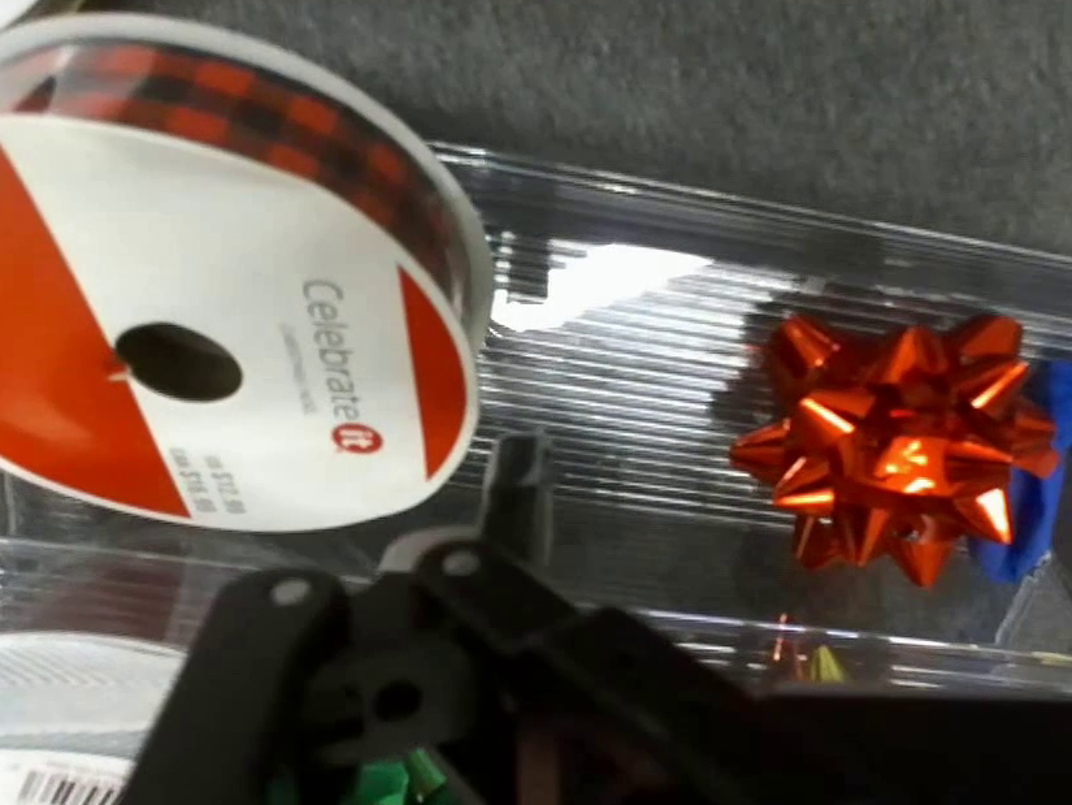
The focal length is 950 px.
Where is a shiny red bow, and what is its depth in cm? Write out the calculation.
Pixel: (902, 445)
Edge pixels: (893, 332), (895, 564)
Apparent size = √((895 - 893)² + (564 - 332)²) = 232 px
True size ≈ 5.0 cm
Depth = focal length × true size / apparent size = 950 × 5.0 / 232 = 20.5 cm
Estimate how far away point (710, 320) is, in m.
0.21
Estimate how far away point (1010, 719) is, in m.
0.09
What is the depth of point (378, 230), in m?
0.13
